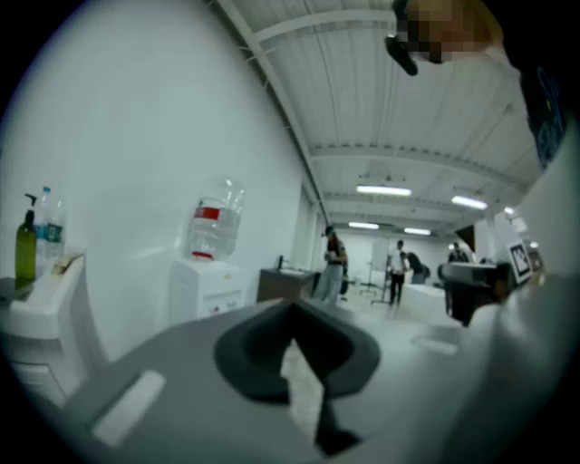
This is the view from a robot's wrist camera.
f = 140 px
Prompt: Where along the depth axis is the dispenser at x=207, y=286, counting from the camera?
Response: 1.7 ft

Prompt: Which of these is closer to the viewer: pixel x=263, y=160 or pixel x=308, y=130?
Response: Pixel x=263, y=160

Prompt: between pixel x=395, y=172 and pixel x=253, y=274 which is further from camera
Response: Pixel x=395, y=172

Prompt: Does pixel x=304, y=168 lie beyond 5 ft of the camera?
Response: Yes

